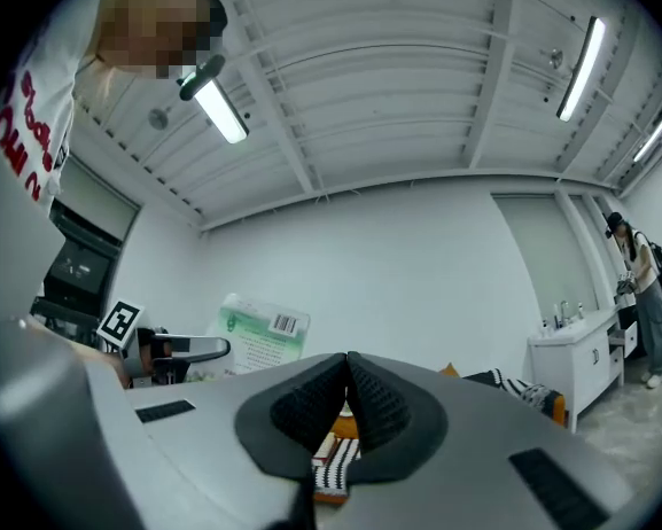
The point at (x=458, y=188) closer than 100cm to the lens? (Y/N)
N

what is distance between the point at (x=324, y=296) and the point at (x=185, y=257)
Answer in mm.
approx 2210mm

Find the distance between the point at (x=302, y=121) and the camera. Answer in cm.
Its depth is about 137.1cm.

